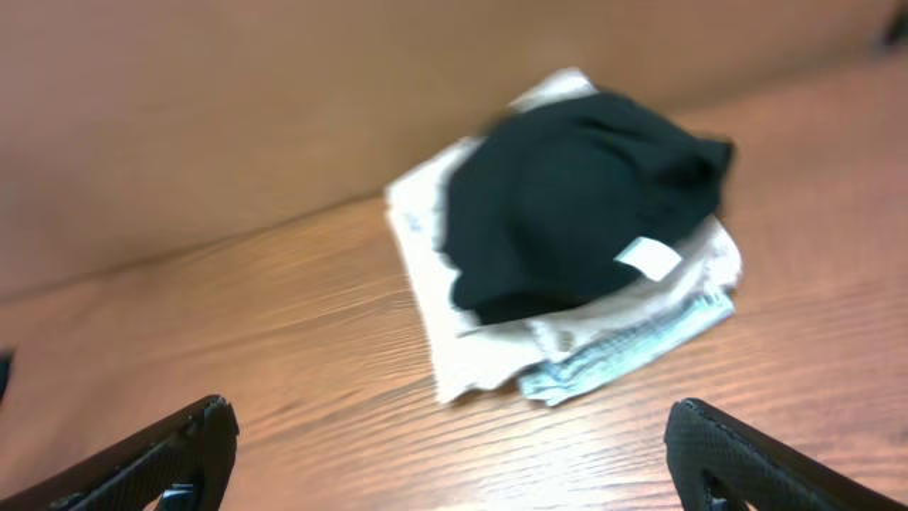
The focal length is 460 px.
(1) What is the 3D position of the white tag relative to the camera, given as x, y, z in centimeters with axes x forward, y right, z up?
Solution: [33.2, 14.3, -0.1]
